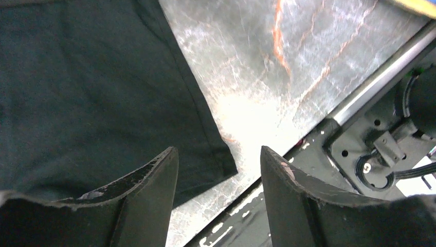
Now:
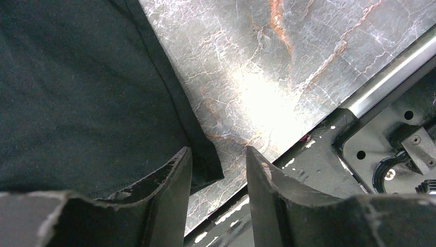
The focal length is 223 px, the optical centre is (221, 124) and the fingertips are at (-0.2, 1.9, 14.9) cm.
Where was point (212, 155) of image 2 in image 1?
[226, 155]
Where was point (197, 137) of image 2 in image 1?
[215, 140]
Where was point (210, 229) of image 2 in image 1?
[225, 220]
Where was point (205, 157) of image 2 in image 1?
[221, 156]
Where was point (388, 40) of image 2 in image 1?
[359, 67]
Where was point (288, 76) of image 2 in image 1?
[287, 92]
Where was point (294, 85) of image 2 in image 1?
[292, 99]
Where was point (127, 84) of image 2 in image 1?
[160, 96]
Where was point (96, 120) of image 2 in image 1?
[132, 125]
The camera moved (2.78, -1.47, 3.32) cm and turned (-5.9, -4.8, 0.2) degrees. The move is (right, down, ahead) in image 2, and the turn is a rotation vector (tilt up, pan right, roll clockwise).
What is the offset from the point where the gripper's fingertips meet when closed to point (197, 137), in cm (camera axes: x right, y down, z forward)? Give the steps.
Same point in image 1: (215, 140)
Lens distortion: small
Corrected for the turn = (215, 140) rotated by (5.9, 4.8, -0.2) degrees = (234, 117)
Shift in x = 234 − 197 = 37 px
Pixels from centre = 234 − 221 = 13 px
Depth = (focal length × move right − pixels from centre × move ahead) ÷ shift = (223 × 2.78 − 13 × 3.32) ÷ 37 = (619.94 − 43.16) ÷ 37 = 576.78 ÷ 37 = 15.6 cm
Right of the camera = (x − centre x) × depth ÷ focal length = (197 − 221) × 15.6 ÷ 223 = -1.7 cm
Down from the camera = (y − centre y) × depth ÷ focal length = (137 − 124) × 15.6 ÷ 223 = 0.9 cm
From the fingertips = (right, down, depth) − fingertips = (-1.7, 0.9, 15.6) − (-0.2, 1.9, 14.9) = (-1.5, -1.0, 0.7) cm
If I closed now, would that point be between the fingertips? maybe
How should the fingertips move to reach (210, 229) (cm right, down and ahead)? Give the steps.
Same point in image 1: (225, 220)
Lens distortion: small
Corrected for the turn = (225, 220) rotated by (5.9, 4.8, -0.2) degrees = (244, 194)
Shift in y = 194 − 229 = -35 px
Pixels from centre = 194 − 124 = 70 px
Depth = (focal length × move down − pixels from centre × move ahead) ÷ shift = (223 × (-1.47) − 70 × 3.32) ÷ (-35) = (-327.81 − 232.4) ÷ (-35) = -560.21 ÷ (-35) = 16.0 cm
Right of the camera = (x − centre x) × depth ÷ focal length = (210 − 221) × 16.0 ÷ 223 = -0.8 cm
Down from the camera = (y − centre y) × depth ÷ focal length = (229 − 124) × 16.0 ÷ 223 = 7.5 cm
From the fingertips = (right, down, depth) − fingertips = (-0.8, 7.5, 16.0) − (-0.2, 1.9, 14.9) = (-0.6, 5.6, 1.1) cm
If I closed now, would that point be between the fingertips? no
